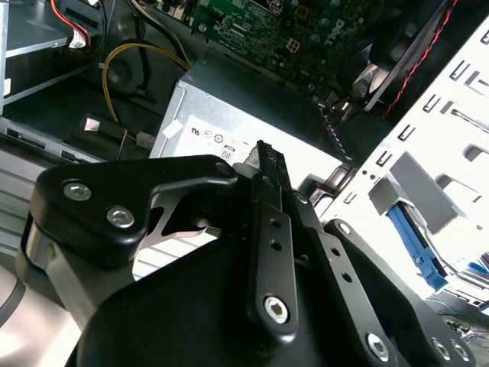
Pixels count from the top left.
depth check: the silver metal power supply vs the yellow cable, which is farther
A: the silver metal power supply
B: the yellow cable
B
